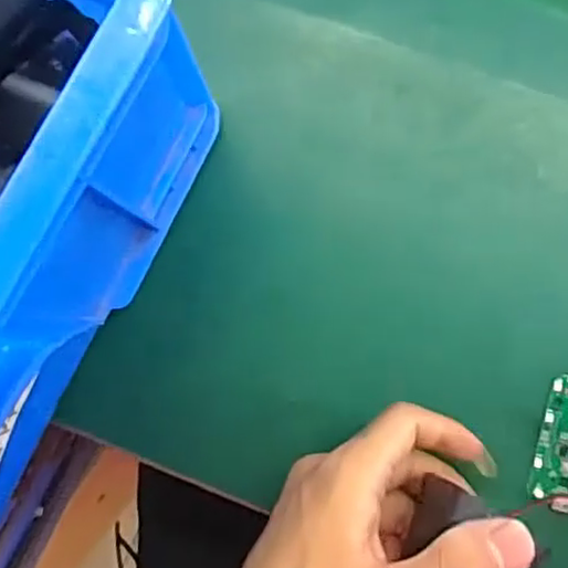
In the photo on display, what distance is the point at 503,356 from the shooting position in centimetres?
34.8

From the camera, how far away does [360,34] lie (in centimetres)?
36.1

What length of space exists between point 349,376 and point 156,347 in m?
0.099

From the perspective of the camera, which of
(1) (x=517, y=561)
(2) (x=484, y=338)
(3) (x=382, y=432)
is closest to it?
(1) (x=517, y=561)

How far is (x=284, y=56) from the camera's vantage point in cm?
35.9

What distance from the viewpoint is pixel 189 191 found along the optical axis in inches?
13.97

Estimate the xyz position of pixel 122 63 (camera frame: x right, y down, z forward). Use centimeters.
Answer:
(-5.3, -7.3, 22.3)

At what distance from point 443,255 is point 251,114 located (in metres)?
0.126

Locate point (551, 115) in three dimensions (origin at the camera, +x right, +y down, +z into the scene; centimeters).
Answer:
(14.1, -8.9, 34.4)

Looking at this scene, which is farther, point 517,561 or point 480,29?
point 480,29

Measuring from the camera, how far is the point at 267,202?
35.9cm

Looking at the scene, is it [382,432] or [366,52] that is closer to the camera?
[382,432]

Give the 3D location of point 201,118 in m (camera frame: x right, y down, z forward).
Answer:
(-0.041, -0.085, 0.345)

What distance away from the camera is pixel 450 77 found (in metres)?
0.354

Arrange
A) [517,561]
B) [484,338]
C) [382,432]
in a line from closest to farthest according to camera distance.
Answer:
[517,561] → [382,432] → [484,338]

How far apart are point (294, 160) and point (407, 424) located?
149mm

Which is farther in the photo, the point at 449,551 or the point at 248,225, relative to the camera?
the point at 248,225

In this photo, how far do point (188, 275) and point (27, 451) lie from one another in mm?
111

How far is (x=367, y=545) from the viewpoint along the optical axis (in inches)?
10.50

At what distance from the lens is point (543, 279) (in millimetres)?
343

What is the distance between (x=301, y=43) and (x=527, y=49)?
0.121 meters

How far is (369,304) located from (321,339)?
0.103ft

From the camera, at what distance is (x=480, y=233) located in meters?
0.352
